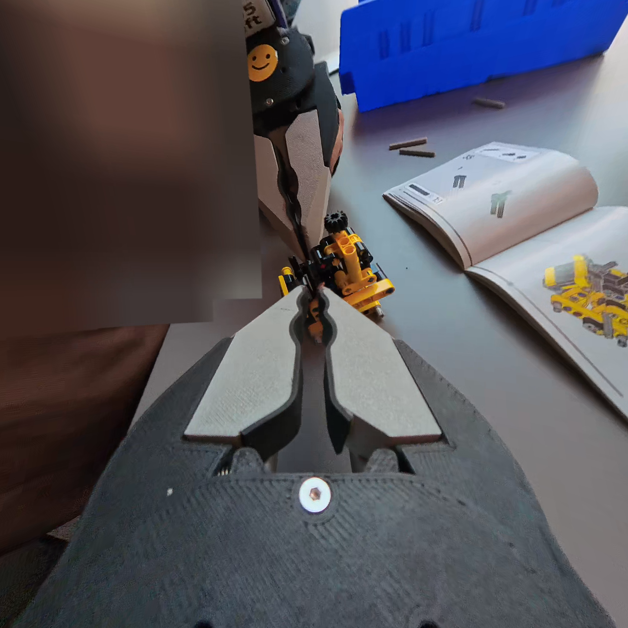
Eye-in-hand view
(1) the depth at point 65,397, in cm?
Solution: 19.2 centimetres or so.
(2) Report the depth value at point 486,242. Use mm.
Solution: Maybe 185 millimetres.
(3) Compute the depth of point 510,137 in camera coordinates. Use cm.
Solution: Looks like 25.3 centimetres.
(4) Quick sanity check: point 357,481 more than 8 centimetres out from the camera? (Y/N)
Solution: N
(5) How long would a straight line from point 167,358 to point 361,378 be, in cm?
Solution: Approximately 20.1 centimetres.
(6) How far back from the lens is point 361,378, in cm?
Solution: Somewhere near 8.0 centimetres.
